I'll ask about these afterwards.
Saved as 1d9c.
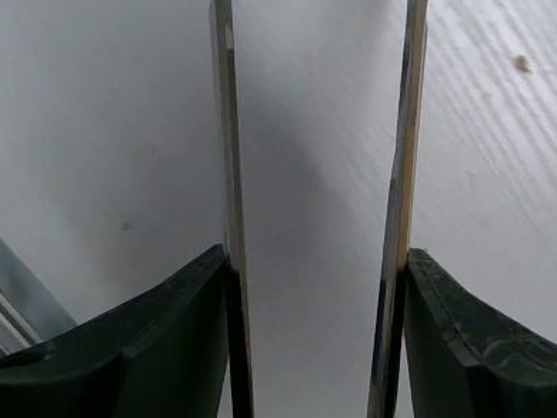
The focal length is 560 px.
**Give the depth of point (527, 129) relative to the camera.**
200 mm

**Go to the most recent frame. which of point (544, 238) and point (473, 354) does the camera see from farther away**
Point (544, 238)

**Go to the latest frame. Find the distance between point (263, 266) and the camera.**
228 mm

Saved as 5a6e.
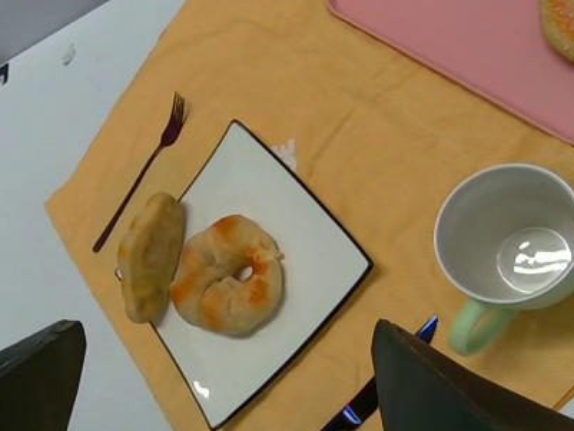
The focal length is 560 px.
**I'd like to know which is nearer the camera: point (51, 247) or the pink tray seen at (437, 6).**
The pink tray seen at (437, 6)

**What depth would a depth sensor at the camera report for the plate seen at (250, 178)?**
547 mm

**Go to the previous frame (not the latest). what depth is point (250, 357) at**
240 mm

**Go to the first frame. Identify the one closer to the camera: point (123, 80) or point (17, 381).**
Point (17, 381)

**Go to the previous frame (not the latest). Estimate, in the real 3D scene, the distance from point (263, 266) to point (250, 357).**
42 mm

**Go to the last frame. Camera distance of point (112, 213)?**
663 mm

